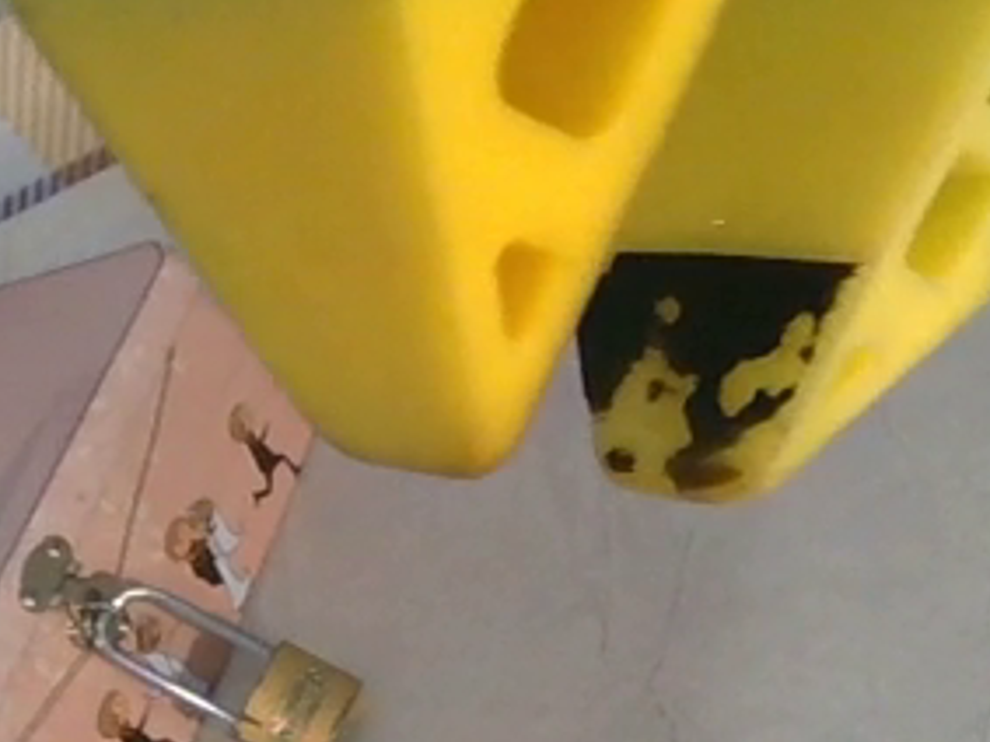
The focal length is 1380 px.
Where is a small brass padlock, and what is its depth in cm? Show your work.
Pixel: (281, 698)
Opposite edges: (21, 570), (337, 728)
Apparent span = sqrt((337 - 21)**2 + (728 - 570)**2) = 353 px
True span ~ 9.5 cm
Distance from the camera = focal length * true span / apparent span = 1380 * 9.5 / 353 = 37.1 cm
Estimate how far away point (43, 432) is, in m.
0.398
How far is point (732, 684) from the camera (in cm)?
32.8
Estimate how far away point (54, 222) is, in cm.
72.0
